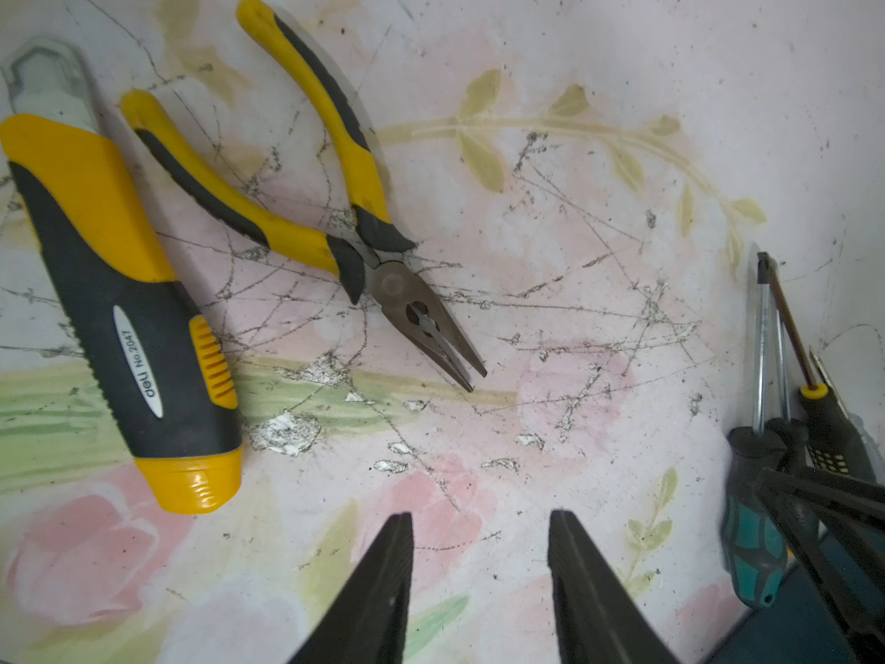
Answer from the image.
Q1. How should I move — left/right, up/down — so the gripper aims at the screwdriver at (150, 347)?
A1. Shift 11.4 centimetres to the left and 2.4 centimetres up.

Q2. For this image, determine the depth of the screwdriver at (150, 347).
A2. About 12.7 centimetres from the camera.

